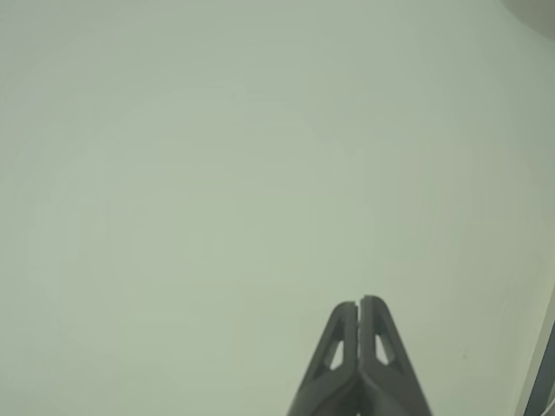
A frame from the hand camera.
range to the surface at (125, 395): 84.7 cm
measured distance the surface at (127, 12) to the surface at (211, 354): 55.4 cm
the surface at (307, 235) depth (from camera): 70.6 cm
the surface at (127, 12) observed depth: 60.2 cm
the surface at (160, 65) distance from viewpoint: 62.4 cm
